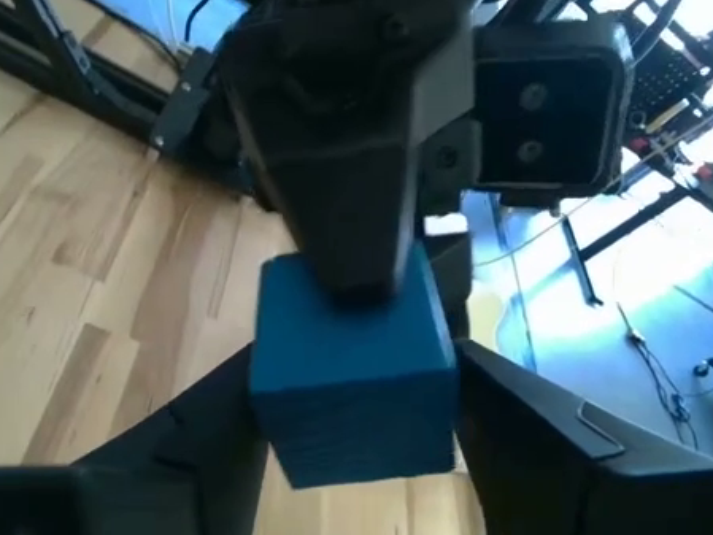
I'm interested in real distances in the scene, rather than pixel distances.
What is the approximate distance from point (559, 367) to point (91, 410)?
2601mm

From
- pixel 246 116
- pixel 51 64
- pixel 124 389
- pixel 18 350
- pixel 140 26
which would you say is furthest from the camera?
pixel 140 26

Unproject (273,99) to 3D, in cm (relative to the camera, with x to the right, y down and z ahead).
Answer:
(-1.8, -3.7, 11.3)

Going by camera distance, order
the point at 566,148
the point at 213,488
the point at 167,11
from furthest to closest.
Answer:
the point at 167,11 → the point at 566,148 → the point at 213,488

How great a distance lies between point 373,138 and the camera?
0.10 metres

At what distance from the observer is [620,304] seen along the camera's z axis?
11.351ft

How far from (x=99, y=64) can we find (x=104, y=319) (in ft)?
0.96

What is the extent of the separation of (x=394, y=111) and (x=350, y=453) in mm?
66

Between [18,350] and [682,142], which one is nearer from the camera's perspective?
[18,350]

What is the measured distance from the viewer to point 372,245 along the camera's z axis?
8.6 centimetres

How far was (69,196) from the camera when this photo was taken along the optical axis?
43.5 cm

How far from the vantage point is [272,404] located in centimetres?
7.5

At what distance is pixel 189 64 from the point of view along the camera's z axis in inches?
23.78

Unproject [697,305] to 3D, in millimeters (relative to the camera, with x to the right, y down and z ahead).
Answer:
(2661, 299, 4196)

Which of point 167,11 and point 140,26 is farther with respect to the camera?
point 167,11

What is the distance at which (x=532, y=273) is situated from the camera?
3060 mm

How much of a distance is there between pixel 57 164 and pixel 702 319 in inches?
182.63

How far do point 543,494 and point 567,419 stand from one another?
1.1 centimetres

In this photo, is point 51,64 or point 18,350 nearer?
point 18,350

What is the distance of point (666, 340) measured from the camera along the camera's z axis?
3495 mm

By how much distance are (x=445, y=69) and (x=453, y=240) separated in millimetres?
52

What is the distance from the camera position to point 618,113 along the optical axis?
159mm

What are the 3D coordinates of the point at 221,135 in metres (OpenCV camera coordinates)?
(-0.141, -0.137, 0.528)
